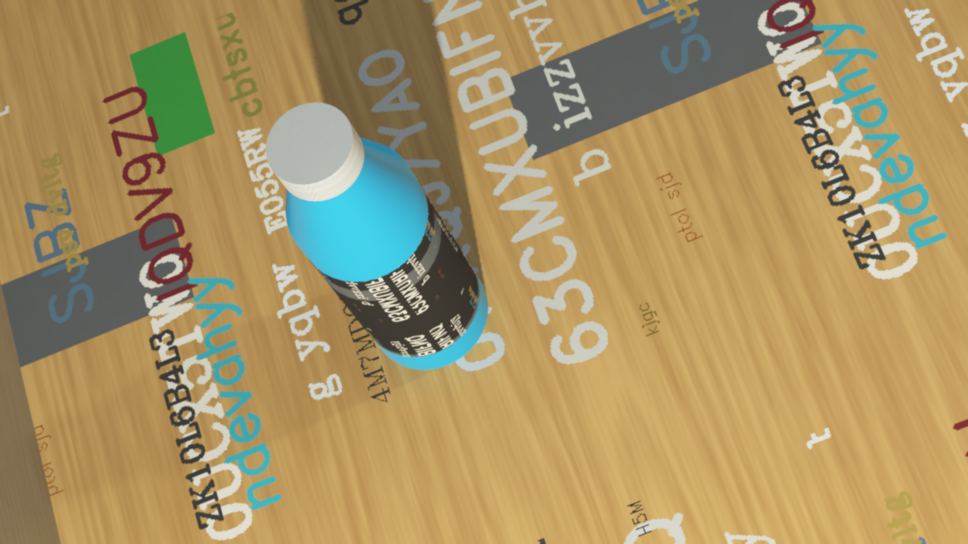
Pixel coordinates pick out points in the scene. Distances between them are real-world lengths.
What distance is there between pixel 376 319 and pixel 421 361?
0.045 metres

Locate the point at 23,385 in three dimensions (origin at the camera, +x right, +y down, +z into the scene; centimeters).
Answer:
(-18.9, 4.7, 83.5)

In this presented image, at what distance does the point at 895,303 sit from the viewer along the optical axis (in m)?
0.762

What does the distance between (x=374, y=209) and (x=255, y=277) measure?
15.5 centimetres

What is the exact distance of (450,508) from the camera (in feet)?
2.534

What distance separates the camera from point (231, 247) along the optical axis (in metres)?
0.839

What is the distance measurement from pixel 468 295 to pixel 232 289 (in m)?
0.113

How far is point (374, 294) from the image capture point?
72.5 centimetres

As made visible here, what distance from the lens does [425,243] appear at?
719 mm

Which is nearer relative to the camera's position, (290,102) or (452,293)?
(452,293)

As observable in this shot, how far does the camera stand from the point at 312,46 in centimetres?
86.7

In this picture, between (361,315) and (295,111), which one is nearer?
(295,111)

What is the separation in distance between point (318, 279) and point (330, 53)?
0.104 metres

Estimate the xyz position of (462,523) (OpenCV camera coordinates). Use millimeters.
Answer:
(-8, 95, 769)

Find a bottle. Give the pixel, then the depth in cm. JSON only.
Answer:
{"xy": [376, 238], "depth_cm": 69.4}

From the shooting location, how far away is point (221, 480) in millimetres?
799

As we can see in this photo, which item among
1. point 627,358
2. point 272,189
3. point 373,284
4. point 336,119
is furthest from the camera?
point 272,189

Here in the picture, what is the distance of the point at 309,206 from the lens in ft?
2.239
